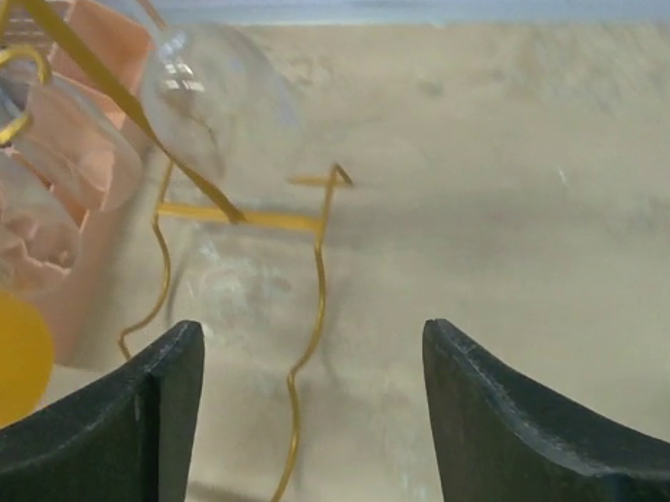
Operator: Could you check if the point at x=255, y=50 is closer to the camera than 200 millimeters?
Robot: no
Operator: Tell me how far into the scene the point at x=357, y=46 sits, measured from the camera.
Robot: 58.1 centimeters
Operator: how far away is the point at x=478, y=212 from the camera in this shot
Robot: 49.2 centimeters
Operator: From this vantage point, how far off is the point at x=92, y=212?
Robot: 54.7 centimeters
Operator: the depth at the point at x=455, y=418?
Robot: 11.4 centimeters
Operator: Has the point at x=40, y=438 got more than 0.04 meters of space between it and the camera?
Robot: yes
